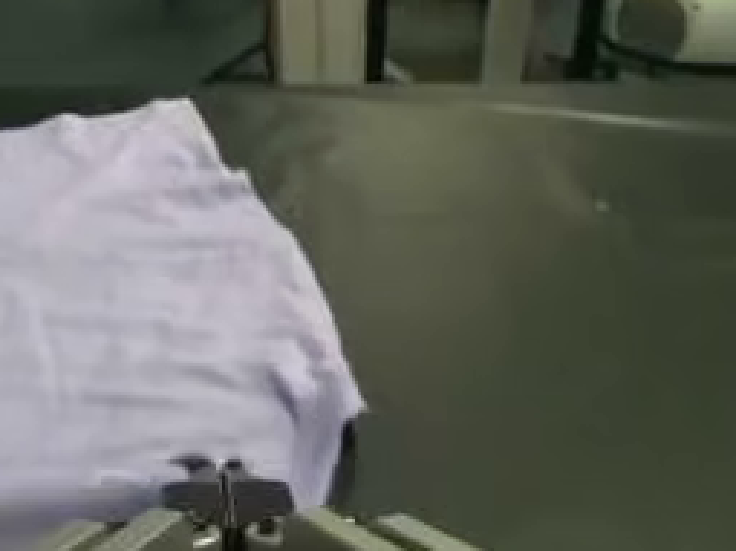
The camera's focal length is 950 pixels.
Camera distance of the black table located at [691, 327] (centimetres)? Round it. Answer: Approximately 39 cm
What's the camera depth reading for the surface at [307, 237] (centimetres)? Round it. Answer: Approximately 43 cm
I want to know how far the surface at [607, 451] is from the black table located at [691, 327]. Measure in centimetres. Round it. Answer: Approximately 8 cm
how far is it the surface at [142, 333] to the surface at [261, 96]
Measure in centimetres. Round it. Answer: Approximately 23 cm
Give an estimate of the distance between the surface at [723, 131] and the surface at [353, 33]. Measure in centimetres. Round it. Answer: Approximately 80 cm
How much distance separates the camera from the surface at [607, 451] (centimetres)? Round it. Answer: Approximately 33 cm
Give me the range from the camera to the surface at [353, 33]. Measure in centimetres. Round it. Answer: Approximately 128 cm
Can you tell how much farther the camera is from the surface at [616, 186] than from the surface at [142, 333] (centimetres)? Round it. Answer: Approximately 12 cm
